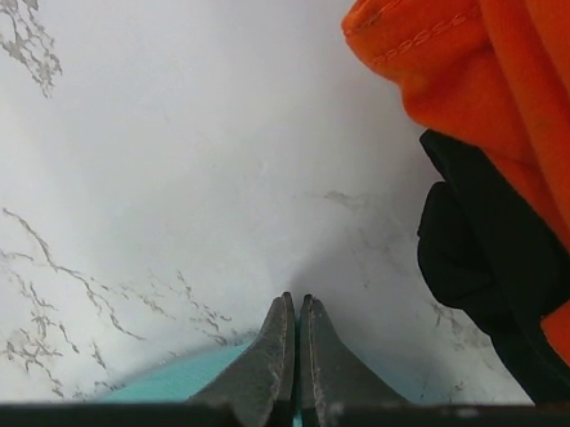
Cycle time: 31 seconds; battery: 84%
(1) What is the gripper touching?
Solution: Teal fabric, it seems
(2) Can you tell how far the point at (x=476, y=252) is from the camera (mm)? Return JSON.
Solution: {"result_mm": 108}
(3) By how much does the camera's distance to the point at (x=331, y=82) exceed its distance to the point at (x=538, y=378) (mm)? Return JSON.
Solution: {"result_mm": 27}
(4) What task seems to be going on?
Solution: Handling or sorting clothes
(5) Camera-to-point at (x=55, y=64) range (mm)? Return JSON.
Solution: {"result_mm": 171}
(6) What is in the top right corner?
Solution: It is a piece of orange fabric with visible stitching.
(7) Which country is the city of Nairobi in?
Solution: Kenya
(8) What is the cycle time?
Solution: 31 seconds
